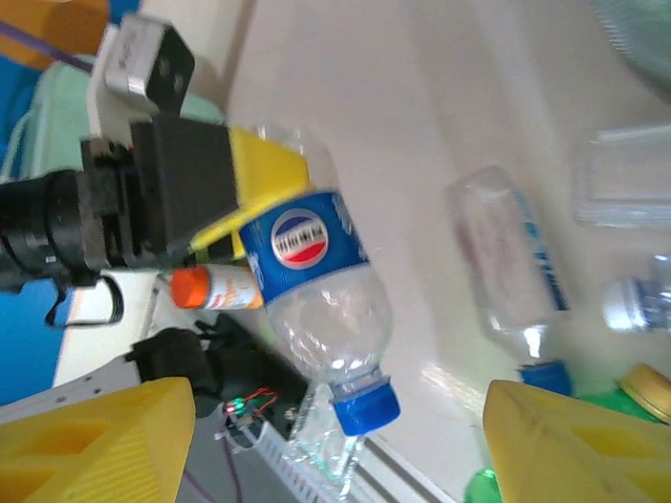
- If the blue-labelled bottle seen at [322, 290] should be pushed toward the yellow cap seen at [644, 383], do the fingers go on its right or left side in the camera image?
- left
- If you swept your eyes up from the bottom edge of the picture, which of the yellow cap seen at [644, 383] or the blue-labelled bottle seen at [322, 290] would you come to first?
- the yellow cap
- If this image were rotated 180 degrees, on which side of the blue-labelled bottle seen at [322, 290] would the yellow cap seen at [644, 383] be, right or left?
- left
